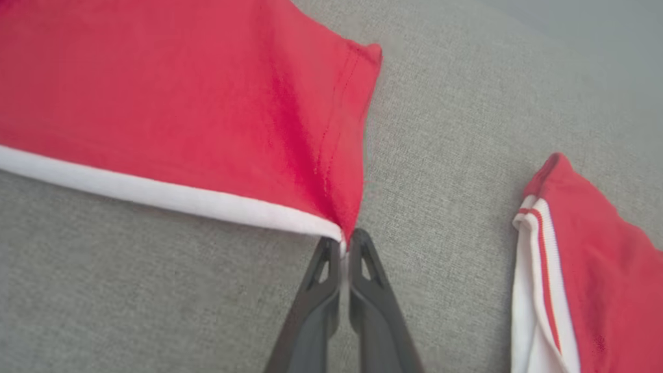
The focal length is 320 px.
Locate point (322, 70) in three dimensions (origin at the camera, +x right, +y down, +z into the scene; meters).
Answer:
(-0.005, -0.061, 0.174)

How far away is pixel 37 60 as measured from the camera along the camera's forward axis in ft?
0.504

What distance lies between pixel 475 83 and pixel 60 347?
0.813 ft

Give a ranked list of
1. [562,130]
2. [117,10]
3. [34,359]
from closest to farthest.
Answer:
[34,359], [117,10], [562,130]

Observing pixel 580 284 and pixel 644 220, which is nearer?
pixel 580 284

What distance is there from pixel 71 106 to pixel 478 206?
0.201 metres

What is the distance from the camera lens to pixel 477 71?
0.694ft

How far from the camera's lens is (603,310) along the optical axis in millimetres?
127

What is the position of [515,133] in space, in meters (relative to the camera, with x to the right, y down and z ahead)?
(0.112, -0.032, 0.193)

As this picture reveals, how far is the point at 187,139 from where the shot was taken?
0.496ft

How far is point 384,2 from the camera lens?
22.4 centimetres

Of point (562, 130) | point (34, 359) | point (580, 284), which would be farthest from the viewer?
point (562, 130)

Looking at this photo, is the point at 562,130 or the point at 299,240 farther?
the point at 562,130

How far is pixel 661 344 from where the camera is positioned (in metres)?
0.129

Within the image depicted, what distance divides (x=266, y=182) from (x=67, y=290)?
8.8 cm

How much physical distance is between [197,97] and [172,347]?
0.113m

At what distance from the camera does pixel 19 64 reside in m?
0.151

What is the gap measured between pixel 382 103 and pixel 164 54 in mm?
115

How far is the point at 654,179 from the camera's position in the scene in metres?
0.206

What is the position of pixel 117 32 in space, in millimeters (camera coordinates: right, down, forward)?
(-108, -78, 168)

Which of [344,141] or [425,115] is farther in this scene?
[425,115]

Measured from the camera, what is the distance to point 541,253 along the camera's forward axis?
0.456ft

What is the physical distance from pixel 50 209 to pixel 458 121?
0.203 metres
